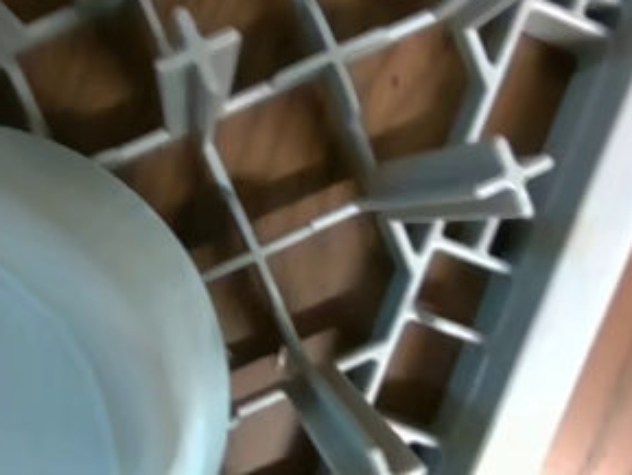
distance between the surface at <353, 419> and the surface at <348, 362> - 5.9 cm
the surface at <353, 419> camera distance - 13.2 cm
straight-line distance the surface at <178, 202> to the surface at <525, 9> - 10.3 cm
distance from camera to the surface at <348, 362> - 19.1 cm
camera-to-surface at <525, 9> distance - 19.3 cm
